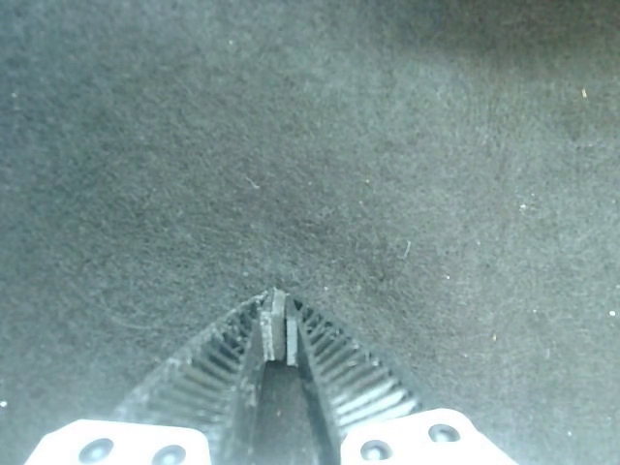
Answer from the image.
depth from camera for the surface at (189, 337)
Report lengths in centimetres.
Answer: 13.2
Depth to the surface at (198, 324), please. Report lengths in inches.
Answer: 5.2
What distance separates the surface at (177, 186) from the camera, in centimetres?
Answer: 12.7
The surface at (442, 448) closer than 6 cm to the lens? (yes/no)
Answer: no
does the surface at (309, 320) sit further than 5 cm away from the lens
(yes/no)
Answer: yes
